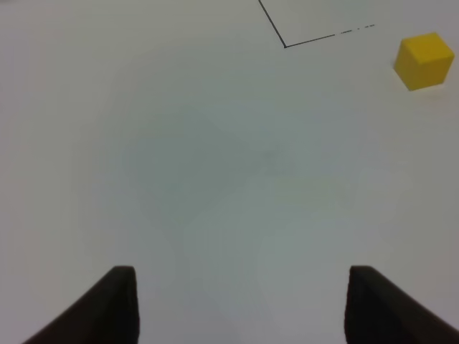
How far apart sideways are the gripper tips and the yellow cube, and in what direction? Use a full sentence.
Answer: Centering the tool tip on the yellow cube calls for a sideways translation of 19.8cm right.
Report the distance the yellow cube lies ahead of the fingertips along the gripper's heading. Use a full sentence.
Answer: The remaining forward travel before the fingers are even with the yellow cube is 36.5cm.
